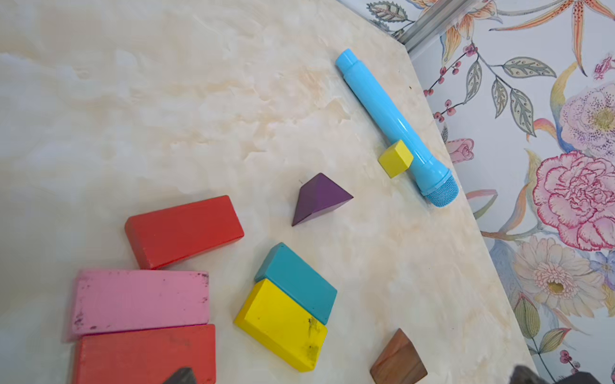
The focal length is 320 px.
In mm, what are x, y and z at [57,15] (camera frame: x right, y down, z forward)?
(-154, -103, 231)

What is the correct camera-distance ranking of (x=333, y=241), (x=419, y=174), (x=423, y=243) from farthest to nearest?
(x=419, y=174) > (x=423, y=243) > (x=333, y=241)

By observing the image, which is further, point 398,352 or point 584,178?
point 584,178

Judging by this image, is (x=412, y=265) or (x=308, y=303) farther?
(x=412, y=265)

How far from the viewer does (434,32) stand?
2.126 ft

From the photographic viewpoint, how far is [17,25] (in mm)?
214

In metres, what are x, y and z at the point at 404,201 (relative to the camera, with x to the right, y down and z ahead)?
(0.127, 0.012, 0.399)

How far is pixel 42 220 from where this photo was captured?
0.591 ft

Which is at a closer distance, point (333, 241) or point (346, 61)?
point (333, 241)

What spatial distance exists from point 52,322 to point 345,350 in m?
0.18

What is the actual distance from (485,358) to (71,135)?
45.7cm

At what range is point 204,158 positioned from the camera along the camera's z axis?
0.820ft

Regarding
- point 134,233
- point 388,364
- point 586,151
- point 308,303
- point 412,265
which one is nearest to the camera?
point 134,233

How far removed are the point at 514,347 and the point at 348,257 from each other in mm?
343

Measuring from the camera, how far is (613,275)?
0.41m

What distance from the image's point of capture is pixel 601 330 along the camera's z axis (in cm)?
42.2

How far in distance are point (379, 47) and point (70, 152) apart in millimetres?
487

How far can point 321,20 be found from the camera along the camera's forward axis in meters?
0.46

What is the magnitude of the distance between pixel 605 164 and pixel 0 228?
0.65 metres

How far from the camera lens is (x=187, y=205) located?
0.685 ft

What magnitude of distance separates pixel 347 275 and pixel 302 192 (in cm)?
8.1

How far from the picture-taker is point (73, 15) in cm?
23.8

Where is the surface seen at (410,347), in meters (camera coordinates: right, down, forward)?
(0.089, 0.126, 0.260)
